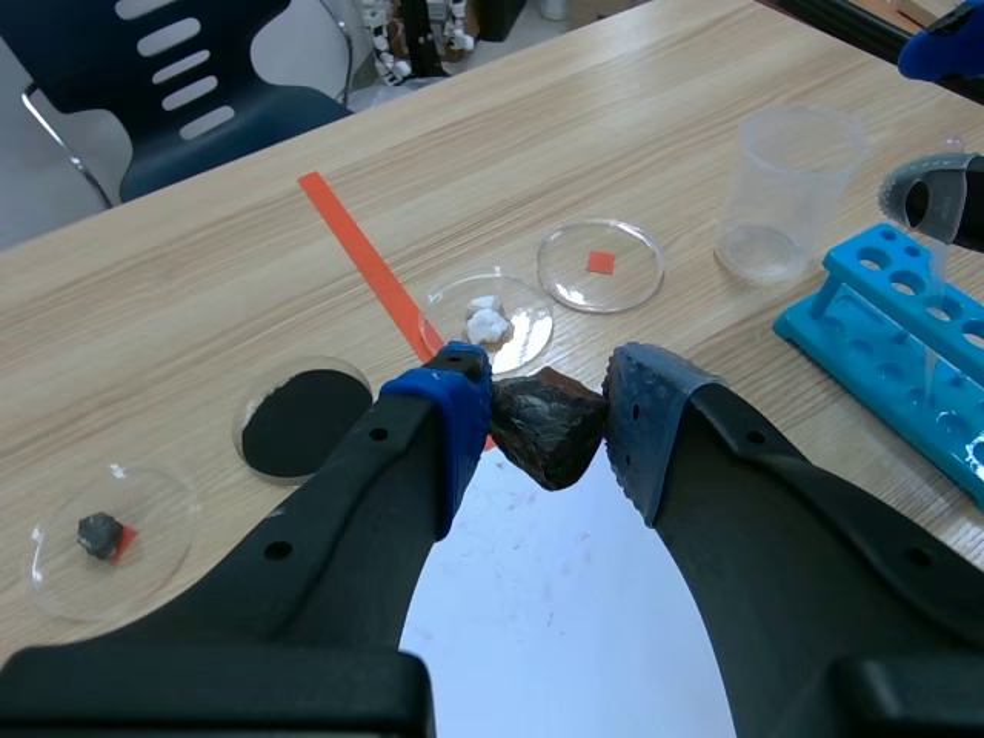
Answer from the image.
distance the dark brown mineral near (546, 429) and the small dark stone near (99, 535) -> That's roughly 11.9 inches.
The small dark stone near (99, 535): how wide? -> About 0.9 inches, judging by the image.
Who's farther from the camera here, the dark brown mineral near (546, 429) or the small dark stone near (99, 535)? -> The small dark stone, I'd say.
